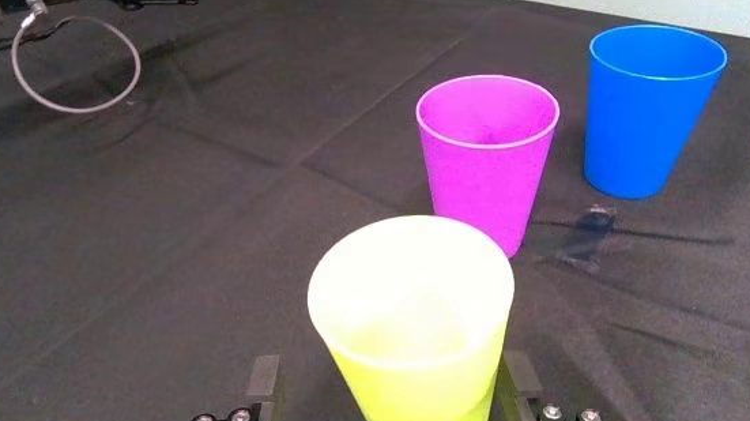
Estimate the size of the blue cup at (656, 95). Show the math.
Physical span ≈ 9.3 cm
Edges: (652, 194), (660, 26)
Apparent span = √((660 − 652)² + (194 − 26)²) = 168 px
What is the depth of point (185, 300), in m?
0.282
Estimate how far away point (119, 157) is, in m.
0.395
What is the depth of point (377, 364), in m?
0.143
